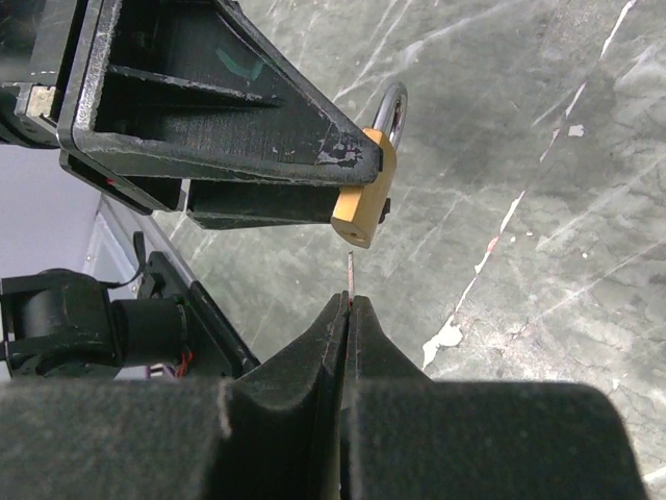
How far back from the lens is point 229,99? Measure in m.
approximately 0.138 m
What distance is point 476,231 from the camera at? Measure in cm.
approximately 24.4 cm
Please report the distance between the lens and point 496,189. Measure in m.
approximately 0.236 m
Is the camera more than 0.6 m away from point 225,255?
no
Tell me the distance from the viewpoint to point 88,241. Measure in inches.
approximately 26.7 in
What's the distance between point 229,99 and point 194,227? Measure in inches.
approximately 13.7 in
